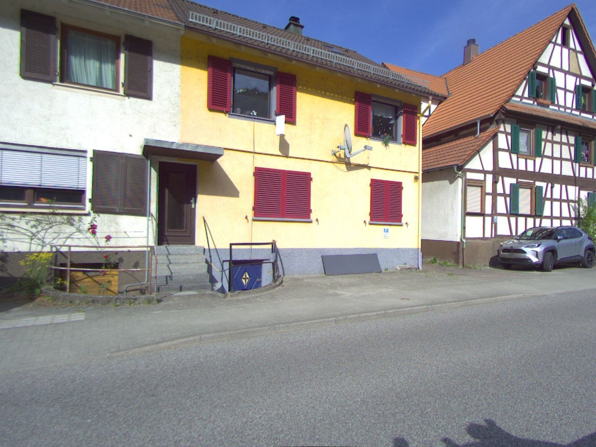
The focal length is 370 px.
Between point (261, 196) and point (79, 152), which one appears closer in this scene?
point (79, 152)

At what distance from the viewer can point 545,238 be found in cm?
1240

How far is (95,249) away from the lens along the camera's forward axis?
21.8 ft

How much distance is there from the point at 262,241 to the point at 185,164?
2.67 m

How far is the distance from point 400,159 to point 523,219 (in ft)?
24.4

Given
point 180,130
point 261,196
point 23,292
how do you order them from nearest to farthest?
point 23,292, point 180,130, point 261,196

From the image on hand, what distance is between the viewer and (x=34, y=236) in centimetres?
775

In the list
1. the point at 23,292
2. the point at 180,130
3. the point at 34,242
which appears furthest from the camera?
the point at 180,130

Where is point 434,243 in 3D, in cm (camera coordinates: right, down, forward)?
(566, 77, 1487)

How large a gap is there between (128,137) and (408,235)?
27.7 ft

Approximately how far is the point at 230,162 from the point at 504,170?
38.5 ft

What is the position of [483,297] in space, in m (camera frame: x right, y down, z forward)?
(3.78, 1.45, 7.23)

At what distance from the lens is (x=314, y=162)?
10.4 meters

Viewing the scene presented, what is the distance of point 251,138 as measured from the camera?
974 cm

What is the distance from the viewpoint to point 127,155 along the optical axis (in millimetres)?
8410

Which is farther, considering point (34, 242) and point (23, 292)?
point (34, 242)

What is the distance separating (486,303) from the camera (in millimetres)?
7094

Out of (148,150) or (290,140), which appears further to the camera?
(290,140)

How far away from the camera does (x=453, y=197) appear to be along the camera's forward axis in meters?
13.9

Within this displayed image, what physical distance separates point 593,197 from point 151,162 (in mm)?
17905

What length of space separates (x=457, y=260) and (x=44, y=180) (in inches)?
508

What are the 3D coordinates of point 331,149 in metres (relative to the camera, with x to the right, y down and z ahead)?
(1.00, -2.08, 10.69)

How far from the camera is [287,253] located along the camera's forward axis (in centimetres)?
1007
